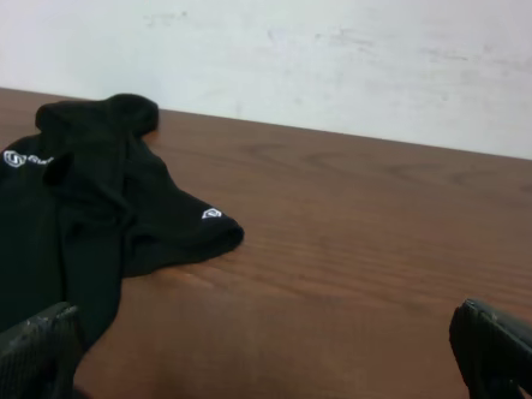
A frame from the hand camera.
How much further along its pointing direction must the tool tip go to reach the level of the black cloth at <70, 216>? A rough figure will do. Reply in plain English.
For the fingertips to be even with the black cloth, the arm must advance 208 millimeters.
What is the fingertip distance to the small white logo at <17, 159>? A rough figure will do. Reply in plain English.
The gap from the gripper tips to the small white logo at <17, 159> is around 394 millimeters.
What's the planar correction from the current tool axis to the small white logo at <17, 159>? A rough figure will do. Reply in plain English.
Aligning the claw with the small white logo at <17, 159> in the gripper's own frame takes 255 millimeters to the left and 78 millimeters down.
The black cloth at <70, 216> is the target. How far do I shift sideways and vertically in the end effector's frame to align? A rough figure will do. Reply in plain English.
In the tool frame, pointing the fingers straight at the black cloth at <70, 216> calls for a shift of 167 millimeters to the left and 96 millimeters down.
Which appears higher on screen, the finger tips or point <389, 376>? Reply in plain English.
In the photo, the finger tips appear higher than point <389, 376>.
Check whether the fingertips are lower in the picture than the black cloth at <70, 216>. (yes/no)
Yes.
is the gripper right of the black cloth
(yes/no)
yes
